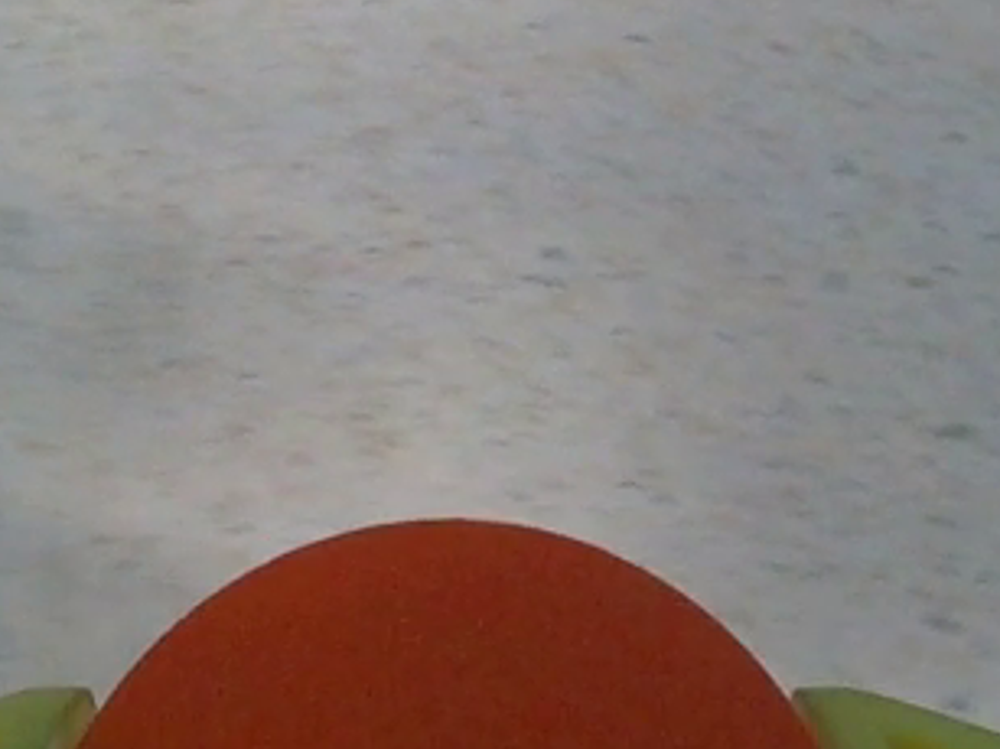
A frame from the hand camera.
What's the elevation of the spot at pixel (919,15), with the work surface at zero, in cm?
0.0
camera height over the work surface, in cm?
30.3
